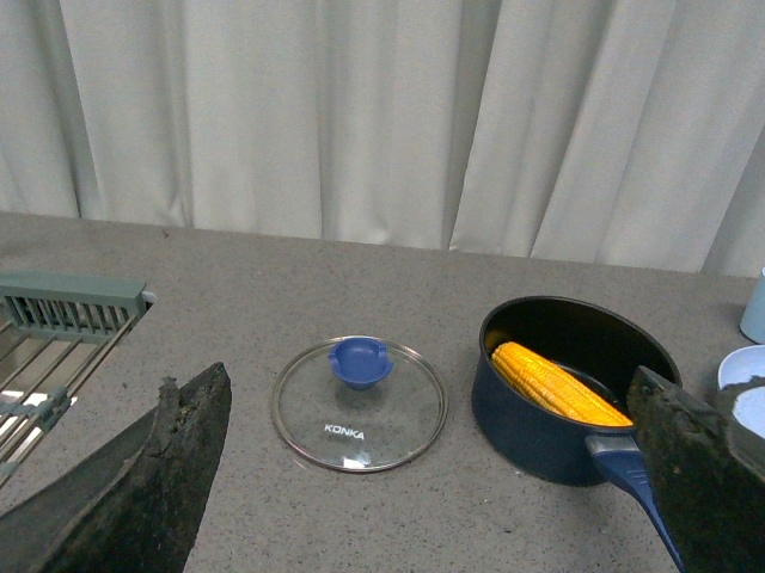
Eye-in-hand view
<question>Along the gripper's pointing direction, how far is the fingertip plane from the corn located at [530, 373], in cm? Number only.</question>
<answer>25.5</answer>
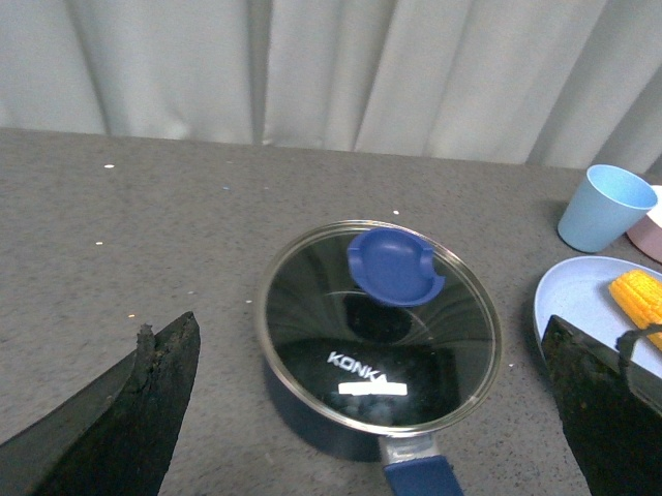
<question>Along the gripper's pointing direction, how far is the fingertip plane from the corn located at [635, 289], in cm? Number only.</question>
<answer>24.8</answer>
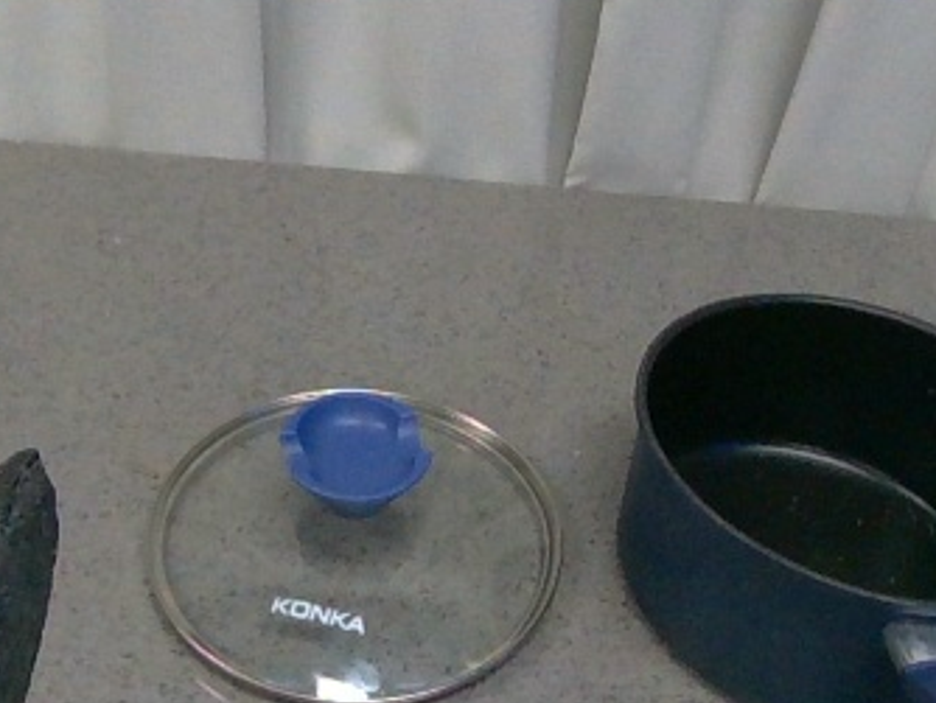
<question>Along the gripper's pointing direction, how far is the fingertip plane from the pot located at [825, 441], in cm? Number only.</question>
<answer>32.8</answer>
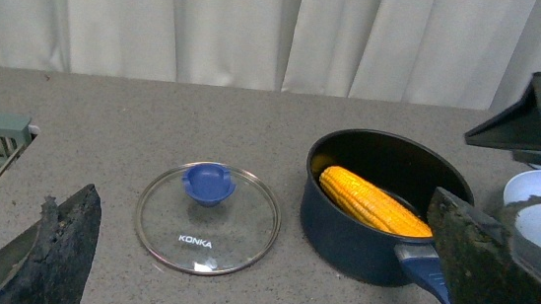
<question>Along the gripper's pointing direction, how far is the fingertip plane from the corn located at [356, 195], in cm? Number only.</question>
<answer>24.7</answer>
